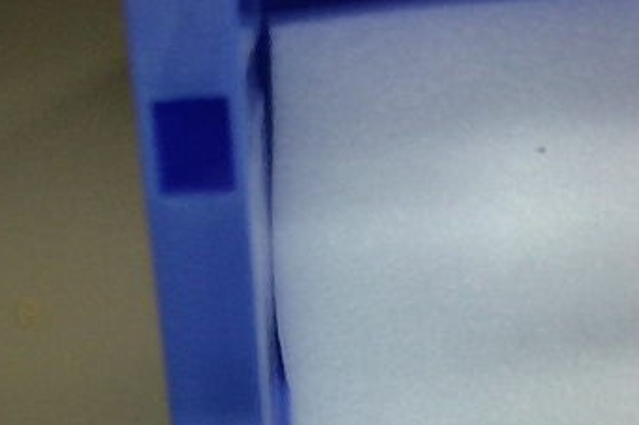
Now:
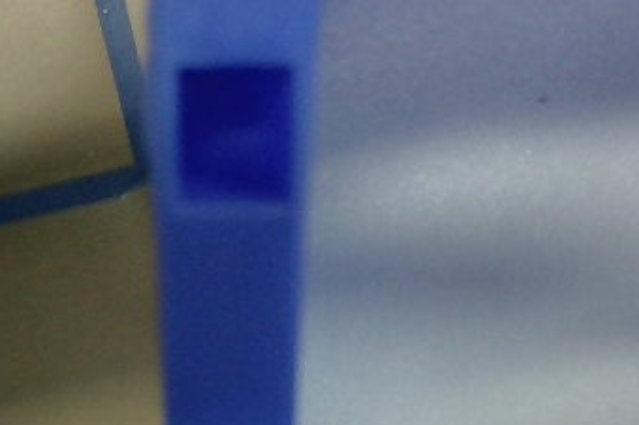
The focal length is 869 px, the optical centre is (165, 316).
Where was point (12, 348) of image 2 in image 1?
out of view
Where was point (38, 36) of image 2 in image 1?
out of view
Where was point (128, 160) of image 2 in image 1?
out of view
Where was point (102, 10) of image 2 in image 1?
out of view
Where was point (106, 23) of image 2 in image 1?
out of view
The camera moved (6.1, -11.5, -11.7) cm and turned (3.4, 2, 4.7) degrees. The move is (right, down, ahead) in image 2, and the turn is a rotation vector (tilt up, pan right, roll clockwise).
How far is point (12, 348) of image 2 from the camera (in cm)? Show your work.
Same point in image 1: out of view, so can't triangulate
Depth by eye ≈ 32.8 cm
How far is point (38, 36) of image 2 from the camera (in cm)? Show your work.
Same point in image 1: out of view, so can't triangulate
Depth by eye ≈ 29.6 cm
